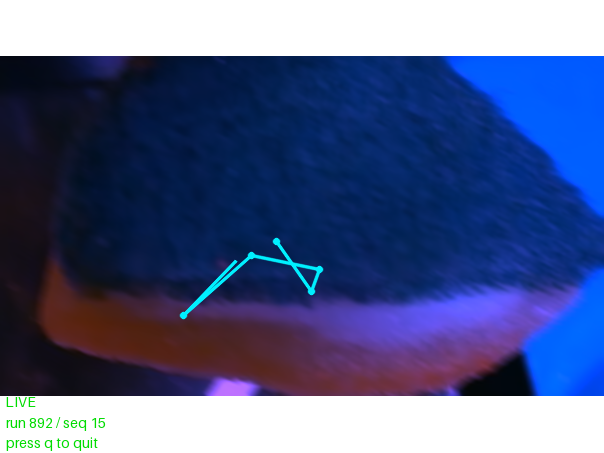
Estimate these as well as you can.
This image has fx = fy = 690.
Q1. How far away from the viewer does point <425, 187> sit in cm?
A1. ~6.7 centimeters

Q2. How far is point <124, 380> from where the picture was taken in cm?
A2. ~23.5 centimeters

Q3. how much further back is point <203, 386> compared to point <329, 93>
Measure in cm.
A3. ~17.4 centimeters

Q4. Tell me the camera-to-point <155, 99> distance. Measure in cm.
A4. ~6.8 centimeters

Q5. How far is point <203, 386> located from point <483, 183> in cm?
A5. ~19.0 centimeters

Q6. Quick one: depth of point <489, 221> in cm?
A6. ~6.8 centimeters

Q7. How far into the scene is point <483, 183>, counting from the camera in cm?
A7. ~6.9 centimeters

